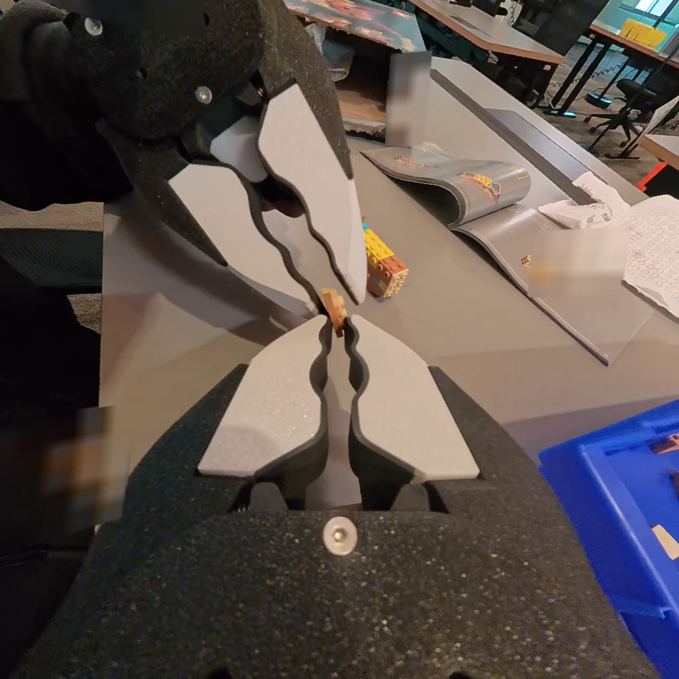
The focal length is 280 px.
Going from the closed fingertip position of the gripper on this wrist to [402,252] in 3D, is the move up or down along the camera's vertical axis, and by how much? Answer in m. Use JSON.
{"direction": "up", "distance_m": 0.074}

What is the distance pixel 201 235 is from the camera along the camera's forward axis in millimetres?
128

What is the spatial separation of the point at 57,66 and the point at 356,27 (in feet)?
1.290

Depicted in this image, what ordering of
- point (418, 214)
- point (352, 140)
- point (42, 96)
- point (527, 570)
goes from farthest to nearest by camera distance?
point (352, 140), point (418, 214), point (42, 96), point (527, 570)

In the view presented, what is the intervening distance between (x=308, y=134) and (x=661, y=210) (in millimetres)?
484

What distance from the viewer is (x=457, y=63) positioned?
700 millimetres

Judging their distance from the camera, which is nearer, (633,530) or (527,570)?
(527,570)

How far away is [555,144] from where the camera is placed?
526 mm

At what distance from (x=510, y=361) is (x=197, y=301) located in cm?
24.1

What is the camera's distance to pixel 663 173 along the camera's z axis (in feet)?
3.959

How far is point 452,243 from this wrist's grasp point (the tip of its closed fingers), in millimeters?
213

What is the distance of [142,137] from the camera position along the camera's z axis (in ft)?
0.374

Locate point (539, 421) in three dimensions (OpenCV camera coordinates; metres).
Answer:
(0.141, 0.058, 0.202)

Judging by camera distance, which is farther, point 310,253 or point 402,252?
point 402,252

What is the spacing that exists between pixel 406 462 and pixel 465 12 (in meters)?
3.424

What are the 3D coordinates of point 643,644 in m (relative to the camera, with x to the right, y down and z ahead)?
(0.125, 0.126, 0.117)

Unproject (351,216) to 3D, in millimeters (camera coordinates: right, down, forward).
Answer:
(5, -55, 127)

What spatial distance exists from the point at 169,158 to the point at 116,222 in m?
0.148

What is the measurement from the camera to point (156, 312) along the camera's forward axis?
0.622 ft

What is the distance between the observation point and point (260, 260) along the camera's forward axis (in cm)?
13.2

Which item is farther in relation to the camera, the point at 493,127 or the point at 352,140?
the point at 493,127

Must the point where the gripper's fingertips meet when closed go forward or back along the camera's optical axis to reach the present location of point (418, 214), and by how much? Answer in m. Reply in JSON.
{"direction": "forward", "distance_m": 0.169}

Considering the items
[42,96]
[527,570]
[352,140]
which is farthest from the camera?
[352,140]

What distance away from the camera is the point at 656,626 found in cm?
11.2

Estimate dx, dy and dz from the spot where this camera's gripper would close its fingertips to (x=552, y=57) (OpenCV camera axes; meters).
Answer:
(1.424, -1.879, 1.763)

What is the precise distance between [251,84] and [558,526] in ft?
0.566

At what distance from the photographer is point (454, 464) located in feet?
0.215
